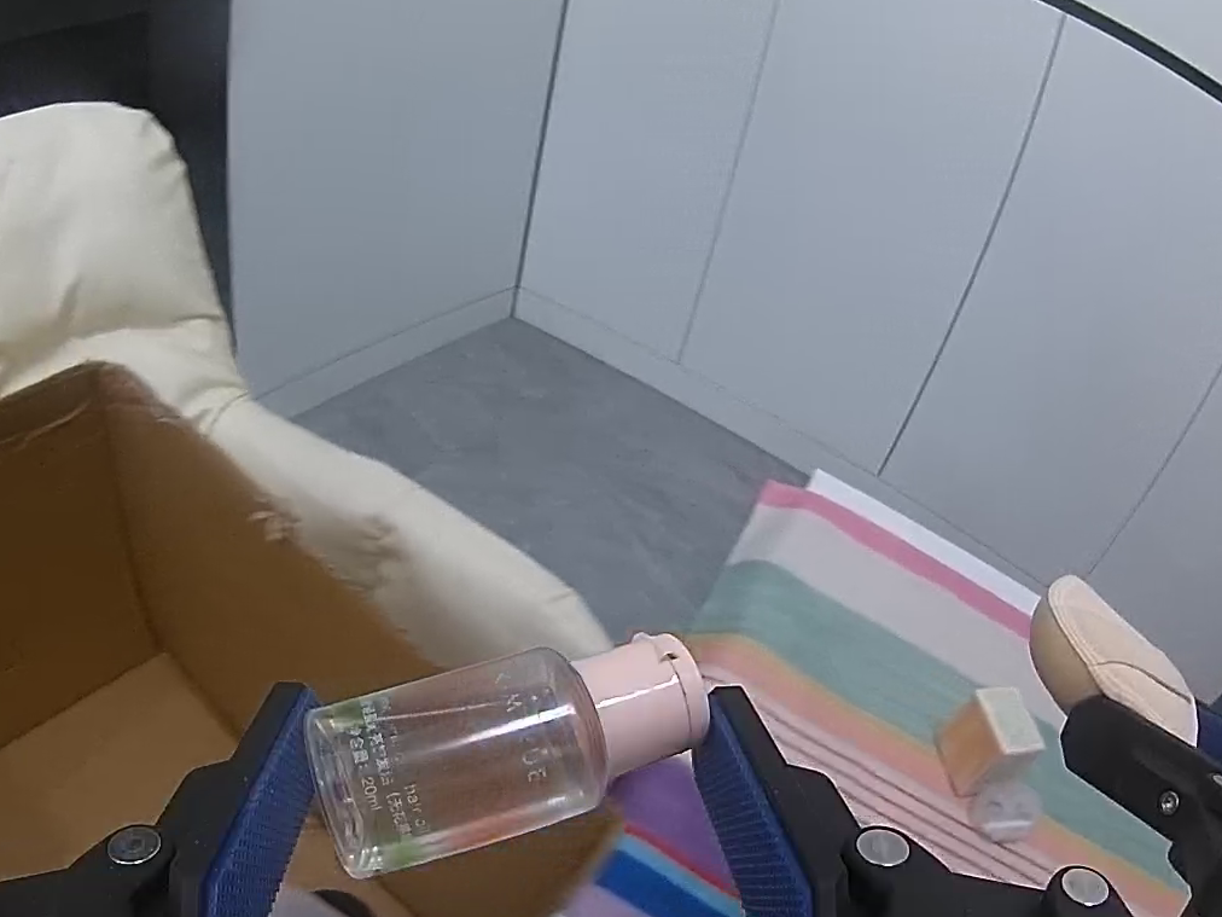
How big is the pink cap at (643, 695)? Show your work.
Physical span ≈ 1.9 cm
Edges: (624, 644), (667, 756)
Span in the image = √((667 - 624)² + (756 - 644)²) = 120 px
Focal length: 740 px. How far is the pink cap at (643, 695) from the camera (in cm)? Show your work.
Distance from the camera = focal length × physical span / span in the image = 740 × 1.9 / 120 = 11.7 cm
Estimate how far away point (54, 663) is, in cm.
37.3
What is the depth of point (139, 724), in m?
0.396
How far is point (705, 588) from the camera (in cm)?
114.7
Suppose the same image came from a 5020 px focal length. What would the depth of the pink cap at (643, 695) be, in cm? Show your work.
Distance from the camera = focal length × physical span / span in the image = 5020 × 1.9 / 120 = 79.5 cm
